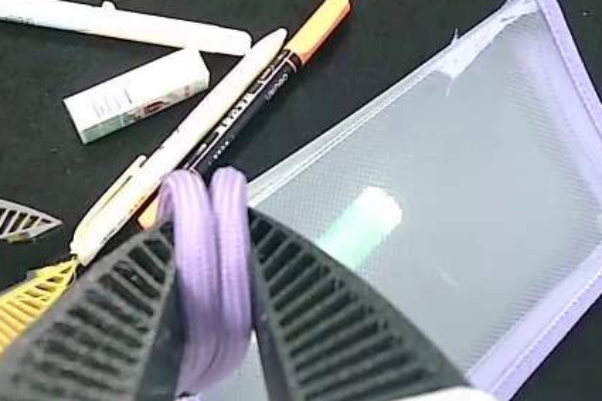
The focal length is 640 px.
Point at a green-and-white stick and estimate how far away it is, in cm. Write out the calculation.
Pixel: (356, 227)
Edges: (343, 209), (380, 244)
Size in pixels = √((380 − 343)² + (244 − 209)²) = 51 px
Physical size ≈ 2.1 cm
Depth = focal length × physical size / size in pixels = 640 × 2.1 / 51 = 26.4 cm
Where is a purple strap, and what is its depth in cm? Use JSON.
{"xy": [207, 285], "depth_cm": 11.9}
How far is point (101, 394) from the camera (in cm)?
8.7
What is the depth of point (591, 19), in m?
0.317
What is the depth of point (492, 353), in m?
0.258
